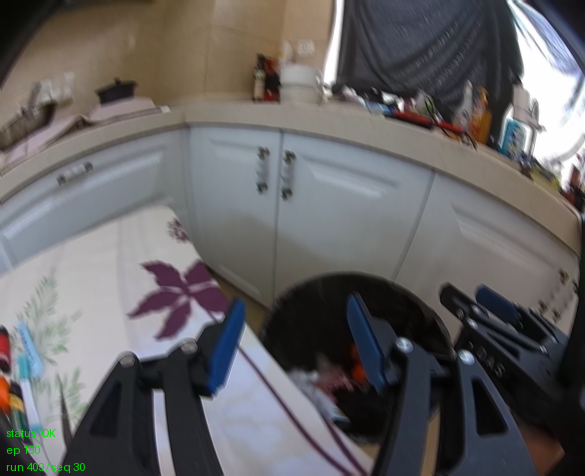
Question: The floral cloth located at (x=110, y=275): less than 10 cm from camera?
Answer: no

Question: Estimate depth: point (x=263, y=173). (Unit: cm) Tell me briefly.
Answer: It's about 53 cm away.

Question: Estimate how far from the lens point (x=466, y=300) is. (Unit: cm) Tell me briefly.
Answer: 12 cm or so.

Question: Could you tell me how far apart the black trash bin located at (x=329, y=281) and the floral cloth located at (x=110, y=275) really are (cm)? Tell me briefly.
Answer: They're about 32 cm apart.

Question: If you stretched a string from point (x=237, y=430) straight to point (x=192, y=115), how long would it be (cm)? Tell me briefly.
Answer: Roughly 77 cm in a straight line.

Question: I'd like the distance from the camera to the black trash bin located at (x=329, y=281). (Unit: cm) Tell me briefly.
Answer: 36 cm, roughly.

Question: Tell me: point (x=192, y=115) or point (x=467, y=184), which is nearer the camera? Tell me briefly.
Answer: Should be point (x=467, y=184).

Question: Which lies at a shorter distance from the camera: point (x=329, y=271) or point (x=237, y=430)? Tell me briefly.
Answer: point (x=237, y=430)

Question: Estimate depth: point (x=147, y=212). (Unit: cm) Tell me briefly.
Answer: Looks like 34 cm.

